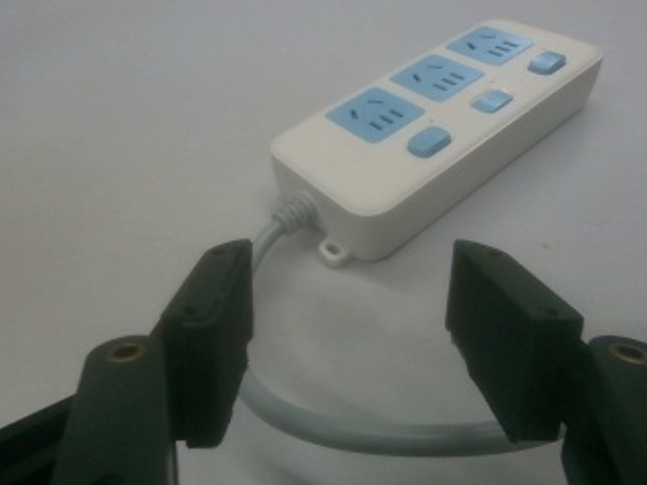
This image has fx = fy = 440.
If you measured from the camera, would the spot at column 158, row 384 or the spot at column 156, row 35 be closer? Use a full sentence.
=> Out of the spot at column 158, row 384 and the spot at column 156, row 35, closest to the camera is the spot at column 158, row 384.
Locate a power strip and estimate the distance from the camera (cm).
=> column 451, row 122, 19 cm
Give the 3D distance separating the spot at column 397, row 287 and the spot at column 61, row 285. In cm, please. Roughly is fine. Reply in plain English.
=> Straight-line distance, the spot at column 397, row 287 to the spot at column 61, row 285: 15 cm.
